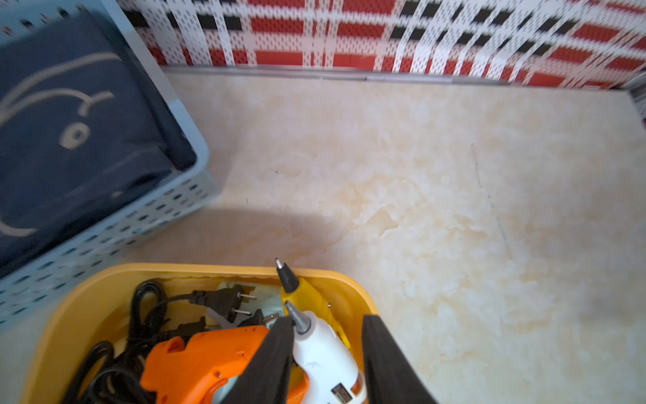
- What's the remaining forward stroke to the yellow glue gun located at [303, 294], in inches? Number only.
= 2.3
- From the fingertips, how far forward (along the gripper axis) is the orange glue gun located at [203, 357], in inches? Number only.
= 1.4
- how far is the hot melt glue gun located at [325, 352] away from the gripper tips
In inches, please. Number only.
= 2.3
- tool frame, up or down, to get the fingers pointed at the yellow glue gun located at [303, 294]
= down
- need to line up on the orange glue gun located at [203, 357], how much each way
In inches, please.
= 3.5 to the left, then 3.2 down
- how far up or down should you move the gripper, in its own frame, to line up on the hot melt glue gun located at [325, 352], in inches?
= 2.2 down
